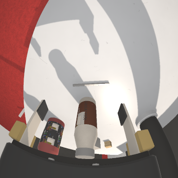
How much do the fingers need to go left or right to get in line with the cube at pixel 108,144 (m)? Right: 0.09 meters
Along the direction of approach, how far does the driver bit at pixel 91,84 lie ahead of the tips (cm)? Roughly 7 centimeters
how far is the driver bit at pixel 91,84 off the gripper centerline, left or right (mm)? Right: 12 millimeters
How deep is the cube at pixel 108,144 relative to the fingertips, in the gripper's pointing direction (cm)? Roughly 6 centimeters
